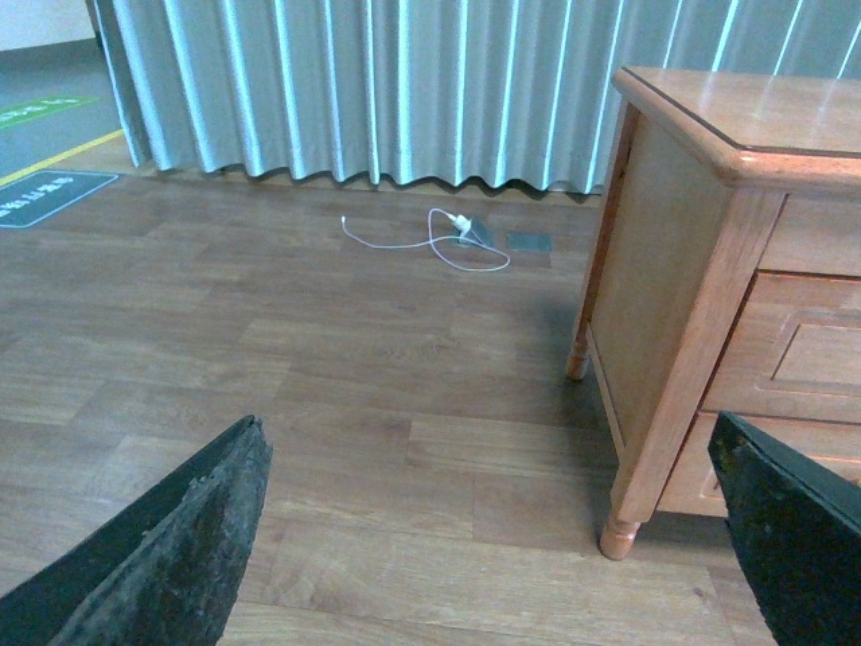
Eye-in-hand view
How far to the side of the end effector does the wooden nightstand at (721, 295) lie in inches? Number only. Positive means right.

9.2

30 inches forward along the gripper axis — would that still leave it short of the wooden nightstand at (721, 295)?

no

How far the fingers are from the drawer at (817, 232) in inches? Number only.

16.9

